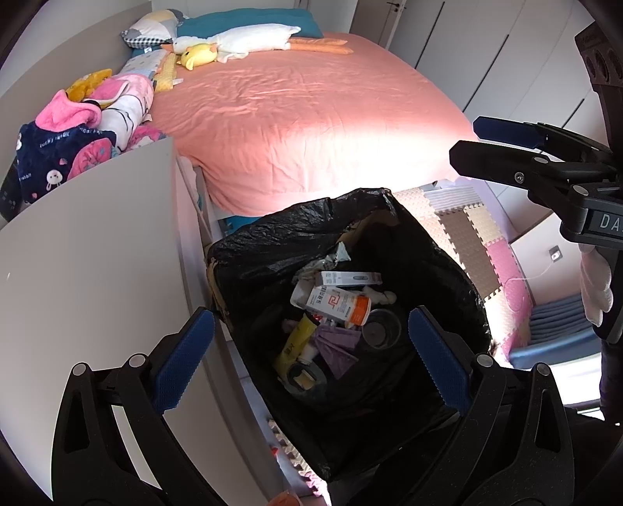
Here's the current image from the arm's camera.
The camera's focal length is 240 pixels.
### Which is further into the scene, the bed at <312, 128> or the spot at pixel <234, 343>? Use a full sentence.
Of the bed at <312, 128> and the spot at pixel <234, 343>, the more remote from the camera is the bed at <312, 128>.

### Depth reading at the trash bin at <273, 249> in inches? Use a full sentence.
The distance between the lens and the trash bin at <273, 249> is 14.2 inches.

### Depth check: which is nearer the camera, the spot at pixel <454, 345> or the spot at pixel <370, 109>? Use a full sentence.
Checking the spot at pixel <454, 345> against the spot at pixel <370, 109>, the one with less depth is the spot at pixel <454, 345>.

